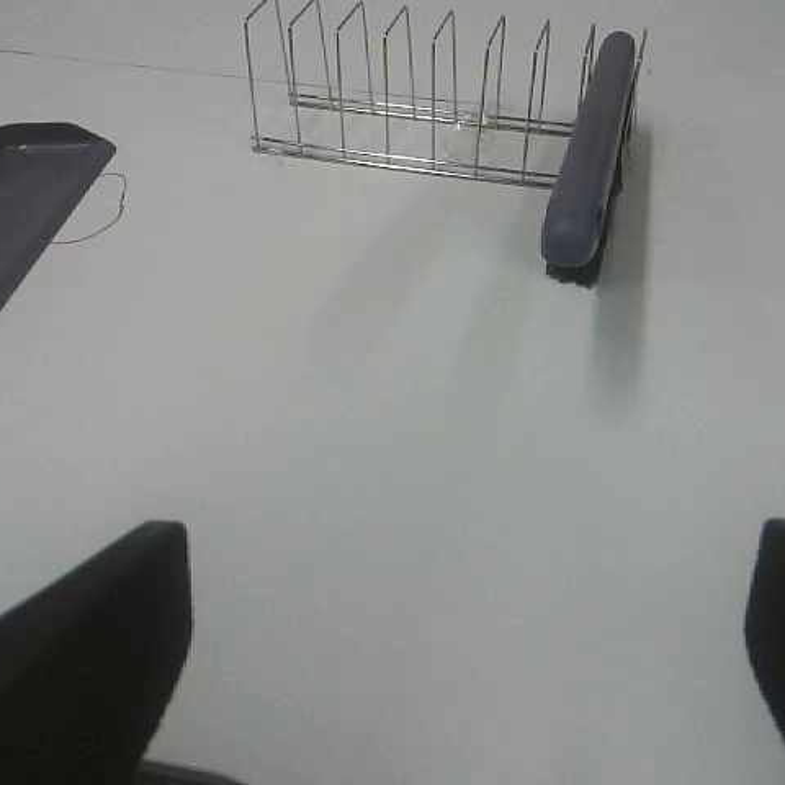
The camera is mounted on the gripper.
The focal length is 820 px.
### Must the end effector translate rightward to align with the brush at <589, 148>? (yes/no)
yes

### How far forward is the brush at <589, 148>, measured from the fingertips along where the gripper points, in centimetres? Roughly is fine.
38 cm

